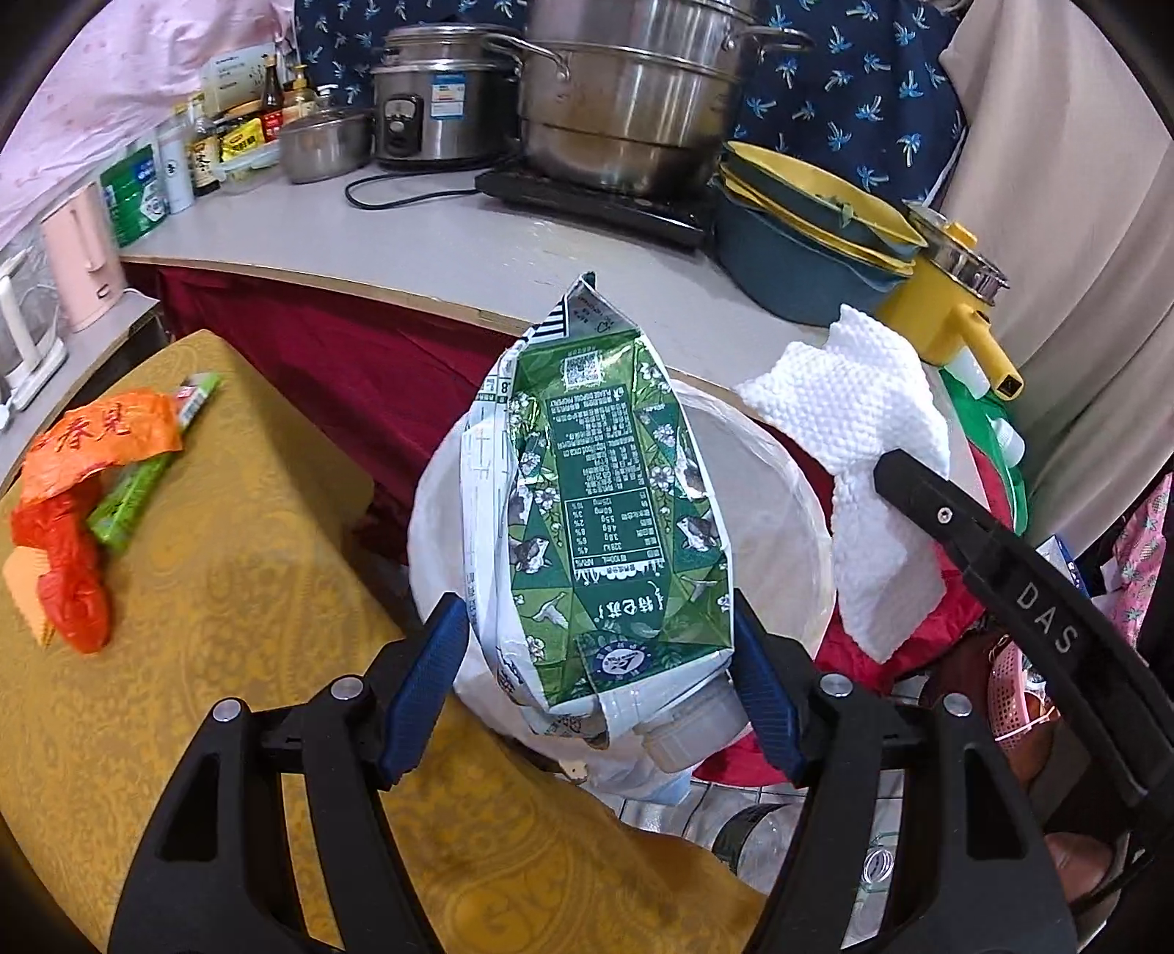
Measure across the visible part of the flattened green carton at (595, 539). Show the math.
Actual size ≈ 7.5 cm
Edge pixels: (460, 550), (727, 530)
Size in the image = √((727 - 460)² + (550 - 530)²) = 268 px
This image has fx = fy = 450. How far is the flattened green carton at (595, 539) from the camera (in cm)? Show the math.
Depth = focal length · actual size / size in the image = 450 · 7.5 / 268 = 12.6 cm
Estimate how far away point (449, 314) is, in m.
0.342
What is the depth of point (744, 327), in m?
0.381
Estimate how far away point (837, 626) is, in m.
0.626
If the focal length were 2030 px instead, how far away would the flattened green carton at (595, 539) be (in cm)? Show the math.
Depth = focal length · actual size / size in the image = 2030 · 7.5 / 268 = 56.8 cm
